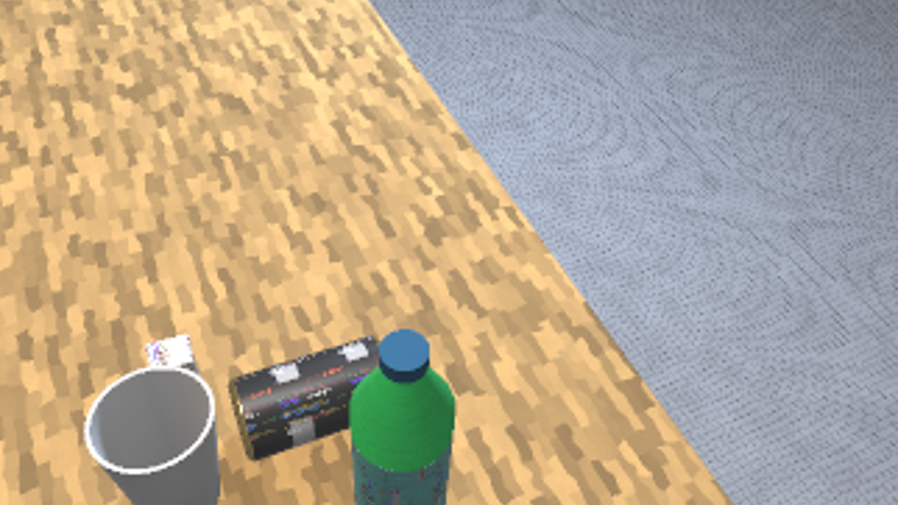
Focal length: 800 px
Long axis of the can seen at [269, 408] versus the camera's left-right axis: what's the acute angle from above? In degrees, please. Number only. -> 23
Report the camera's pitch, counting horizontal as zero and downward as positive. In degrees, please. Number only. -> 47
